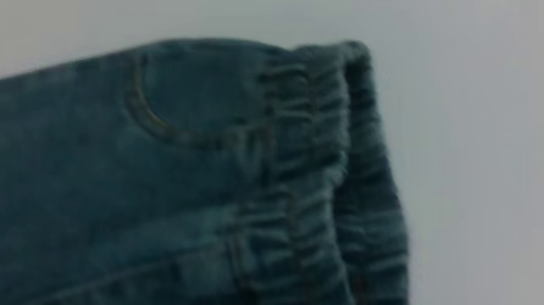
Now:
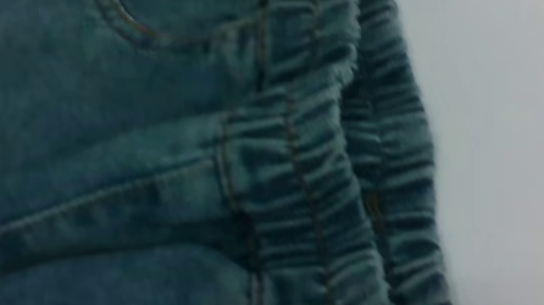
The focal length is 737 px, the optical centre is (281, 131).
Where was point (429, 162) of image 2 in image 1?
[404, 251]
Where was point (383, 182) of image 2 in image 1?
[366, 266]
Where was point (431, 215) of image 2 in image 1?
[404, 295]
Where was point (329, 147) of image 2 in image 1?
[322, 237]
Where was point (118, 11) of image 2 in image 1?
[146, 112]
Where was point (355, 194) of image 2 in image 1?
[343, 277]
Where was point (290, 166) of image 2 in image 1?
[290, 252]
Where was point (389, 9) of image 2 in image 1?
[374, 120]
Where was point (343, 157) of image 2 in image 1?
[333, 247]
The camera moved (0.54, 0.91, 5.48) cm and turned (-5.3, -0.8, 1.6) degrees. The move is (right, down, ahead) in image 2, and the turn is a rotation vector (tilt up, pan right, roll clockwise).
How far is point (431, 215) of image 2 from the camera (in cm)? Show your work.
Same point in image 1: (404, 295)
Lens distortion: small
Corrected for the turn = (404, 295) rotated by (5.3, 0.8, -1.6) degrees = (416, 221)
Disparity in x = 416 − 431 = -15 px
Pixels from centre = 416 − 281 = 135 px
Depth = (focal length × move right − pixels from centre × move ahead) / disparity = (737 × 0.54 − 135 × 5.48) / (-15) = (397.98 − 739.8) / (-15) = -341.82 / (-15) = 22.8 cm
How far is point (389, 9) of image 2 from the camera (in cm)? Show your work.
Same point in image 1: (374, 120)
Lens distortion: small
Corrected for the turn = (374, 120) rotated by (5.3, 0.8, -1.6) degrees = (384, 49)
Disparity in y = 49 − 9 = 40 px
Pixels from centre = 49 − 131 = -82 px
Depth = (focal length × move down − pixels from centre × move ahead) / disparity = (737 × 0.91 − (-82) × 5.48) / 40 = (670.67 − (-449.36)) / 40 = 1120.03 / 40 = 28.0 cm
